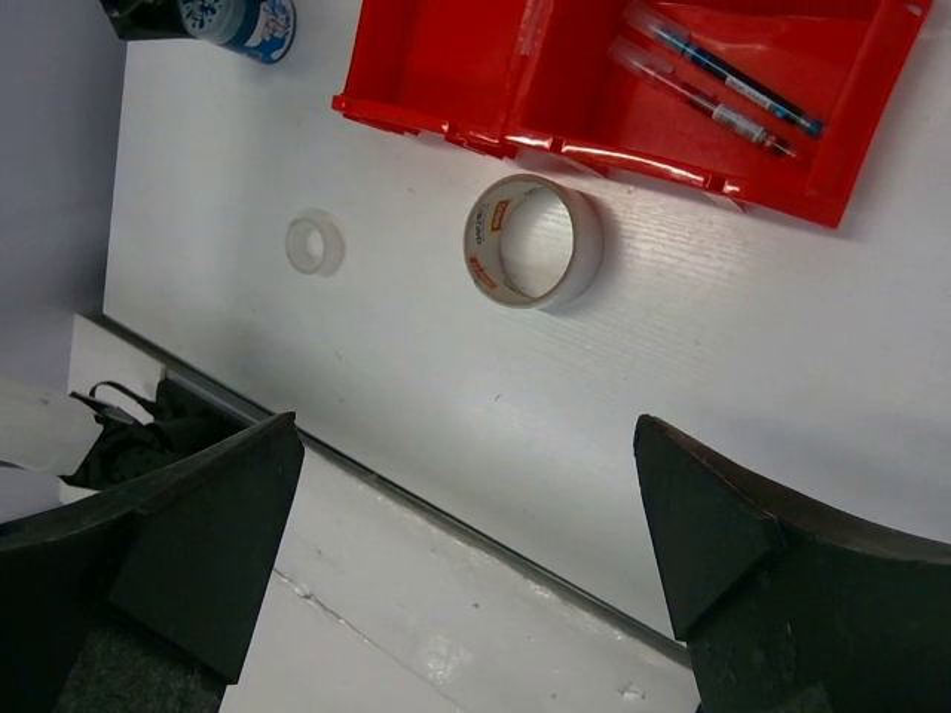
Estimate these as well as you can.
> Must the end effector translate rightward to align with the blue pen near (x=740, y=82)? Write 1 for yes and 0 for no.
1
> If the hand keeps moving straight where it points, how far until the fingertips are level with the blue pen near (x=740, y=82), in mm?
250
